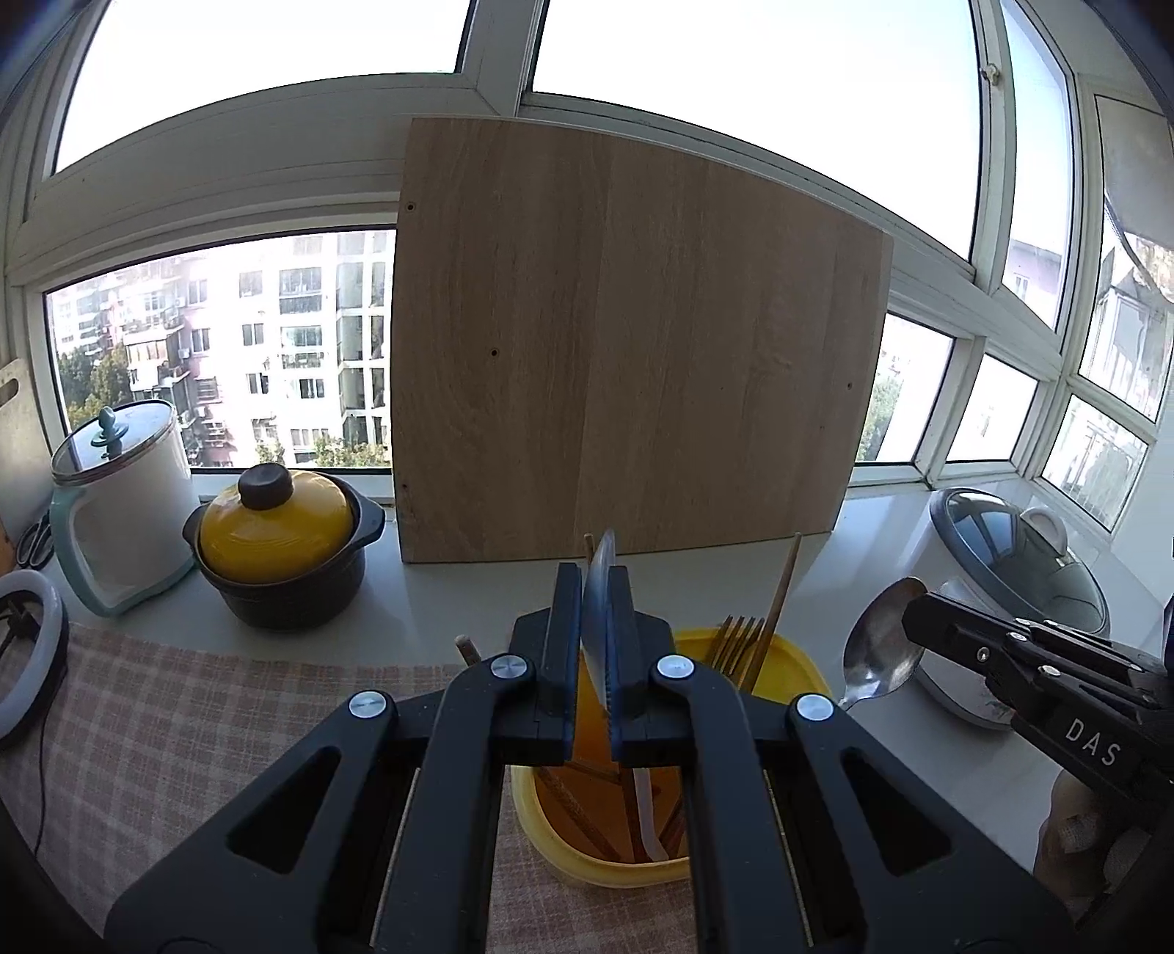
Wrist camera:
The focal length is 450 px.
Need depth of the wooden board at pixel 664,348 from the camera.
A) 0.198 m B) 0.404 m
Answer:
B
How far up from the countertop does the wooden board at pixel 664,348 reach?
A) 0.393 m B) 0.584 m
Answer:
A
